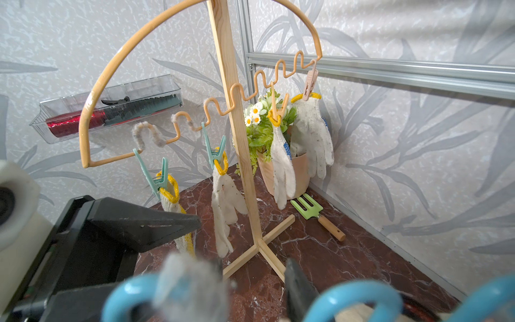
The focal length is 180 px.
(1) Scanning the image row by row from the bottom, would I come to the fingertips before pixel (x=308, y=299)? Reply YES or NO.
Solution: NO.
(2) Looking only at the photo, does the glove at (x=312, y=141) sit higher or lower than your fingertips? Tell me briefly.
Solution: The glove at (x=312, y=141) is higher in the photo.
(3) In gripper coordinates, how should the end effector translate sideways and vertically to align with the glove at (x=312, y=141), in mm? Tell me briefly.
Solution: Move 149 mm to the right and 72 mm down.
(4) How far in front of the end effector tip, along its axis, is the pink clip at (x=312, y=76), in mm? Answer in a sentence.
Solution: Looking down the gripper's axis, the fingertips are behind the pink clip at (x=312, y=76) by 344 mm.
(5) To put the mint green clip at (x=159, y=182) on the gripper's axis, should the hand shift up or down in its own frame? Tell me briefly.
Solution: Move down.
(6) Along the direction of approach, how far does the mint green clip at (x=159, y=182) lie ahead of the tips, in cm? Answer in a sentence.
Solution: Along where the gripper points, the separation between its tips and the mint green clip at (x=159, y=182) is 14.8 cm.
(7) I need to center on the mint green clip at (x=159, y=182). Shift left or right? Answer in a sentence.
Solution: To center on the mint green clip at (x=159, y=182), the arm must translate left.
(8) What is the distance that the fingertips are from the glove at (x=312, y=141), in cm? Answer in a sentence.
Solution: The Euclidean distance from the gripper fingertips to the glove at (x=312, y=141) is 40.3 cm.
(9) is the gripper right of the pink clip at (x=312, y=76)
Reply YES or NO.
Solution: NO
